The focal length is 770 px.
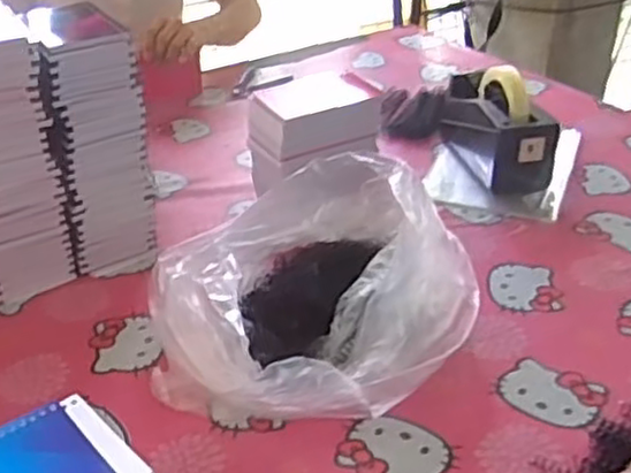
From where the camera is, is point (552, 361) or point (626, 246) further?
point (626, 246)

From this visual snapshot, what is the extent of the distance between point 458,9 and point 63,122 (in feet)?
6.369

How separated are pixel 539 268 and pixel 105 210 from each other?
469 mm

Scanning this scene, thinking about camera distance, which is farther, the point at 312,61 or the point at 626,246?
the point at 312,61

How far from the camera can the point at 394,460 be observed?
63.5cm

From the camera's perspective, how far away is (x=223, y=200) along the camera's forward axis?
3.248 feet

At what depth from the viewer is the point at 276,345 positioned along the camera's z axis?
2.318 feet

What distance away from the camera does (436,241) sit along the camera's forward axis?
745mm

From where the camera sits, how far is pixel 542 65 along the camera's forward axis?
7.692ft

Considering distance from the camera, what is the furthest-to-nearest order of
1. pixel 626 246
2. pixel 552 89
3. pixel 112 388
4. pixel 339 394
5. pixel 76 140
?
pixel 552 89
pixel 626 246
pixel 76 140
pixel 112 388
pixel 339 394

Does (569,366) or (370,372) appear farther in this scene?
(569,366)

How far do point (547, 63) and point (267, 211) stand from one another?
5.873 ft

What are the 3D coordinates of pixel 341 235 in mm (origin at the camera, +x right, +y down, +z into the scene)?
(25, -2, 805)

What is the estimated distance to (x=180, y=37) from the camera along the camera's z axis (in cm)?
118.9

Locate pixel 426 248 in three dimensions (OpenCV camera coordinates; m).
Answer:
(0.099, 0.010, 0.715)

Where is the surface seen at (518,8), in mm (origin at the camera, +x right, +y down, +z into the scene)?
(588, -667, 2290)

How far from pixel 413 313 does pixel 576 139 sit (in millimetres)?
538

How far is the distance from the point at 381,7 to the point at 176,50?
1211 millimetres

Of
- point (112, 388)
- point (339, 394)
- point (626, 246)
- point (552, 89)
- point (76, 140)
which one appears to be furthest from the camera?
point (552, 89)

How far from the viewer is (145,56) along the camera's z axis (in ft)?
3.884

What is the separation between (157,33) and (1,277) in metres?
0.546

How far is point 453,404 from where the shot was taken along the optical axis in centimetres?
69.6

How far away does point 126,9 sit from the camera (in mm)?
1381
